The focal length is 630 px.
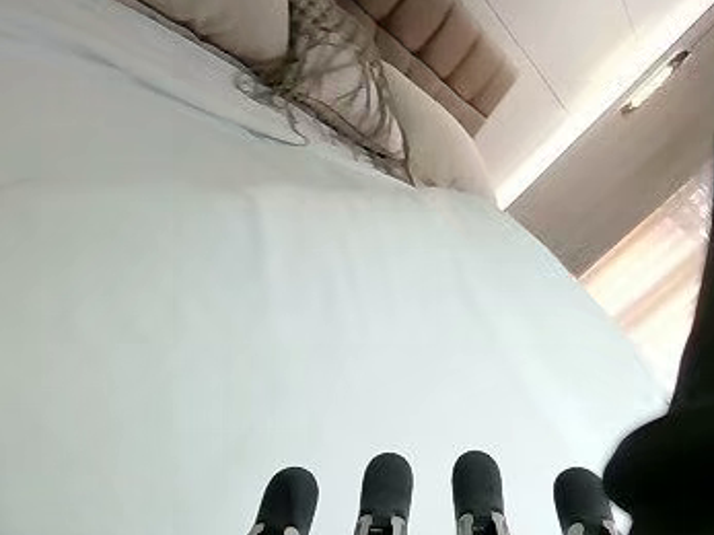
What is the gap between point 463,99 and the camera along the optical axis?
86.08 inches

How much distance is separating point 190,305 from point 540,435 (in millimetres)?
353

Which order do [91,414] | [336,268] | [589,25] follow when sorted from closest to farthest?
1. [91,414]
2. [336,268]
3. [589,25]

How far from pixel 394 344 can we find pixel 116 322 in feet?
0.752

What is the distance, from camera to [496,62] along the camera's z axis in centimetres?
217.4

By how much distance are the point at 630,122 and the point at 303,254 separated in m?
2.643

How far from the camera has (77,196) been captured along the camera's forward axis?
46.7 centimetres

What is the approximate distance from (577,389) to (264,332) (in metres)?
0.429

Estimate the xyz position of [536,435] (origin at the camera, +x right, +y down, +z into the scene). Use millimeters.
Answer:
(174, 162, 581)

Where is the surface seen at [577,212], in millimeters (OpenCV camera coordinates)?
(1045, -255, 2900)

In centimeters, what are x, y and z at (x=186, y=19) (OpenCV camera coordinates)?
(-26.8, -39.9, 111.5)

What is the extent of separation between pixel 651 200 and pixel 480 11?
47.78 inches

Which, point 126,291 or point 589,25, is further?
point 589,25

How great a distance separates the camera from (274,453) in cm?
37.1

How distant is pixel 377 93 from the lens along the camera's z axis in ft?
4.715

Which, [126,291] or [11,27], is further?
[11,27]

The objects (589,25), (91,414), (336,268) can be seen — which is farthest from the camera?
(589,25)

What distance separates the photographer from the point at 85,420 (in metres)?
0.335

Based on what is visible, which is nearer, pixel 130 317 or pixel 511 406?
pixel 130 317

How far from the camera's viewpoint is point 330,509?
361 mm

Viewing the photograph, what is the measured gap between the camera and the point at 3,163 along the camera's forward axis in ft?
1.717

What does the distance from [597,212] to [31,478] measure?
9.393ft

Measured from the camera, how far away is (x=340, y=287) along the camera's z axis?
56.4 cm
